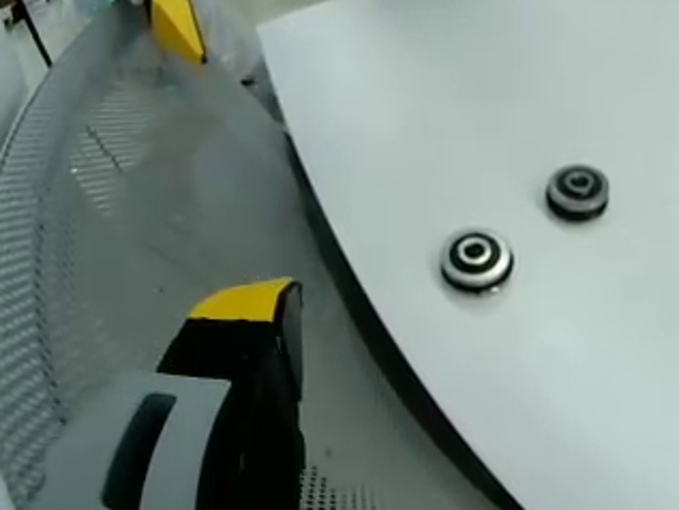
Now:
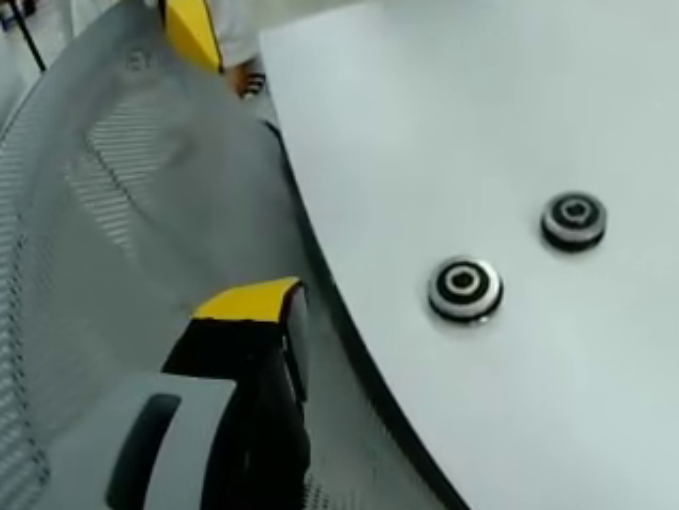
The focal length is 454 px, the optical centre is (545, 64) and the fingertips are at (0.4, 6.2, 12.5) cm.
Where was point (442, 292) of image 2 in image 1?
[454, 262]
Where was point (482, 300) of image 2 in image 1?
[493, 270]
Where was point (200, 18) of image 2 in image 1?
[184, 13]
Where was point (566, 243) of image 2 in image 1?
[571, 213]
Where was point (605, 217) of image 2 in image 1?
[607, 189]
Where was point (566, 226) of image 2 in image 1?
[571, 196]
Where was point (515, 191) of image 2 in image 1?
[516, 168]
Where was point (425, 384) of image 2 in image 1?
[441, 355]
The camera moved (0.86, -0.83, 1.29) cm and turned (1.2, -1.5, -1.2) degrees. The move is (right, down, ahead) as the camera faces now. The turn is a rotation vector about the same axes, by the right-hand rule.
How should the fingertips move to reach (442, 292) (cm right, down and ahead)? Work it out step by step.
Same point in image 1: (454, 262)
Lens distortion: too large to triangulate
Estimated depth ≈ 22.8 cm
Right of the camera ≈ -5.8 cm
Down from the camera ≈ 12.8 cm
From the fingertips = (right, down, depth) - fingertips = (-5.8, 12.8, 22.8) - (0.4, 6.2, 12.5) = (-6.2, 6.6, 10.3) cm
Between the fingers? no
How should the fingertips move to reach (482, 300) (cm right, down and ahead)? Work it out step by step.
Same point in image 1: (493, 270)
Lens distortion: too large to triangulate
Estimated depth ≈ 22.5 cm
Right of the camera ≈ -3.5 cm
Down from the camera ≈ 13.0 cm
From the fingertips = (right, down, depth) - fingertips = (-3.5, 13.0, 22.5) - (0.4, 6.2, 12.5) = (-3.9, 6.8, 10.0) cm
Between the fingers? no
